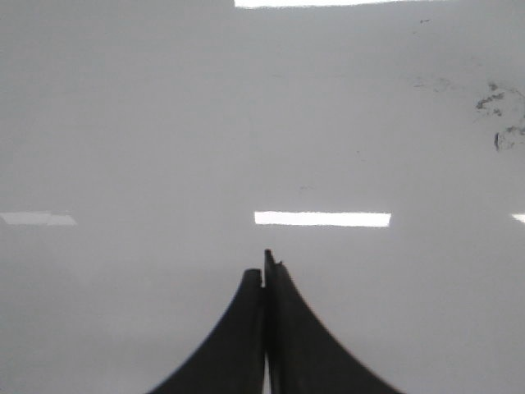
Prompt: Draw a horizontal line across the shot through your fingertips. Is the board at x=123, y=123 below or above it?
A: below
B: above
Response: B

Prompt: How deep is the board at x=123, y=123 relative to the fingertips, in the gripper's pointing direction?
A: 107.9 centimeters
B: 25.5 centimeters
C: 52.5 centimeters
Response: B

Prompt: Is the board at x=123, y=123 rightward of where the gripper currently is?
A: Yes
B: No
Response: B

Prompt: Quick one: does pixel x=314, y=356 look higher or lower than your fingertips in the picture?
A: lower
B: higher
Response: A

